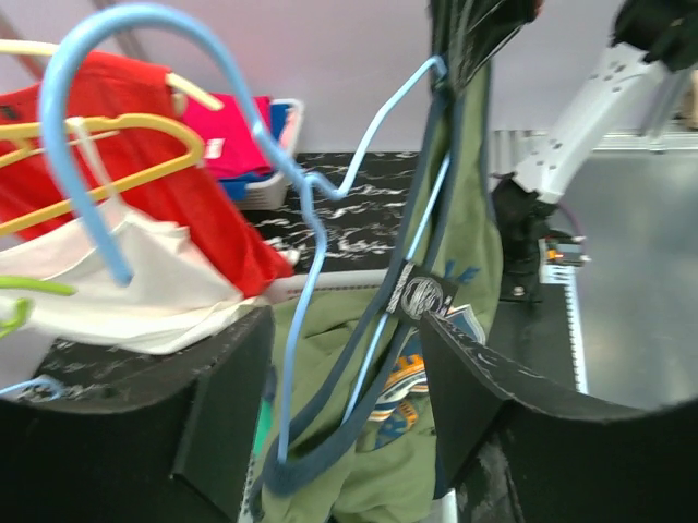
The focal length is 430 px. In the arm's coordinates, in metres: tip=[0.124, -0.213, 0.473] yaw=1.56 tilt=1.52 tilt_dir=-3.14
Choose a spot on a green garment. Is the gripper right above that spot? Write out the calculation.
Green garment: at (384, 485)
Where the gripper would land: (407, 488)
Gap right in the image: about -0.022 m
Gap up in the image: about 0.003 m
Image right, in the arm's axes = (cos(yaw), sin(yaw)) = (cos(1.56), sin(1.56)) = (0.011, 1.000)
Image up, in the arm's axes = (-sin(yaw), cos(yaw)) = (-1.000, 0.011)
Move = gap right * image right + gap up * image up = -0.022 * (0.011, 1.000) + 0.003 * (-1.000, 0.011) = (-0.003, -0.022) m
New position = tip + move = (0.124, -0.213) + (-0.003, -0.022) = (0.121, -0.235) m
Length of the move = sqrt((-0.003)^2 + (-0.022)^2) = 0.022 m
Lined up (within 0.02 m)? 0.022 >= 0.02, so no
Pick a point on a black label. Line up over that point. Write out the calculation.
Black label: at (420, 293)
Where the gripper would land: (407, 488)
Gap right in the image: about 0.028 m
Gap up in the image: about 0.077 m
Image right, in the arm's axes = (cos(yaw), sin(yaw)) = (cos(1.56), sin(1.56)) = (0.011, 1.000)
Image up, in the arm's axes = (-sin(yaw), cos(yaw)) = (-1.000, 0.011)
Move = gap right * image right + gap up * image up = 0.028 * (0.011, 1.000) + 0.077 * (-1.000, 0.011) = (-0.077, 0.029) m
New position = tip + move = (0.124, -0.213) + (-0.077, 0.029) = (0.047, -0.184) m
Length of the move = sqrt((-0.077)^2 + 0.029^2) = 0.082 m
Lined up already (within 0.02 m)? 0.082 >= 0.02, so no
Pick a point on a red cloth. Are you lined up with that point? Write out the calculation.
Red cloth: at (112, 86)
Where the gripper would land: (407, 488)
Gap right in the image: about -0.219 m
Gap up in the image: about 0.273 m
Image right, in the arm's axes = (cos(yaw), sin(yaw)) = (cos(1.56), sin(1.56)) = (0.011, 1.000)
Image up, in the arm's axes = (-sin(yaw), cos(yaw)) = (-1.000, 0.011)
Move = gap right * image right + gap up * image up = -0.219 * (0.011, 1.000) + 0.273 * (-1.000, 0.011) = (-0.275, -0.216) m
New position = tip + move = (0.124, -0.213) + (-0.275, -0.216) = (-0.151, -0.429) m
Length of the move = sqrt((-0.275)^2 + (-0.216)^2) = 0.350 m
Lined up (within 0.02 m)? 0.350 >= 0.02, so no
